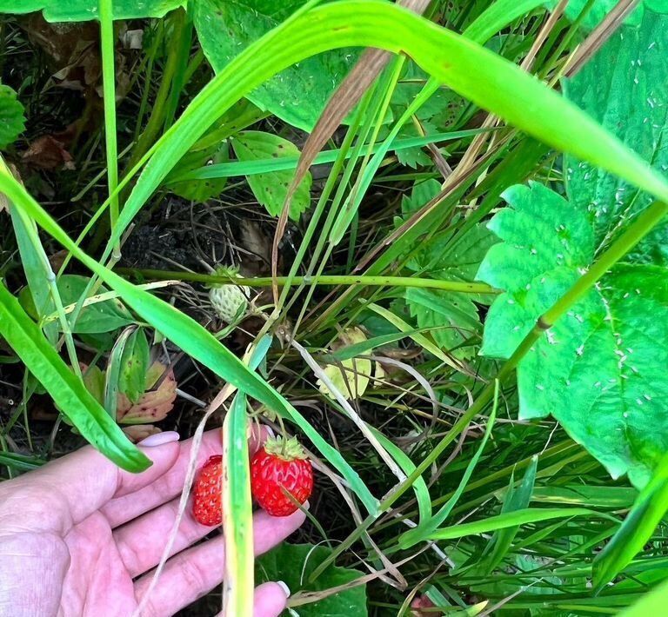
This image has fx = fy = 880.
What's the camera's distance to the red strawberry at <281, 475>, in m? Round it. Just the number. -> 0.35
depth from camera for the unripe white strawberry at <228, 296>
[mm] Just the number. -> 363
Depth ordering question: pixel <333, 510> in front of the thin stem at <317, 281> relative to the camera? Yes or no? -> no
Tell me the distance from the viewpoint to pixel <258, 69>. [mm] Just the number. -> 221
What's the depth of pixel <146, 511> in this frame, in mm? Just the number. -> 403
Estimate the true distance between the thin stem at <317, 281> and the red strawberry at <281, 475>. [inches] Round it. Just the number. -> 4
